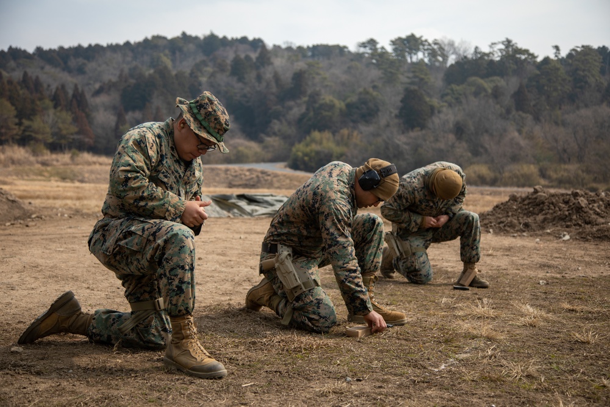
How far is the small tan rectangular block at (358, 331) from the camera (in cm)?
450.0
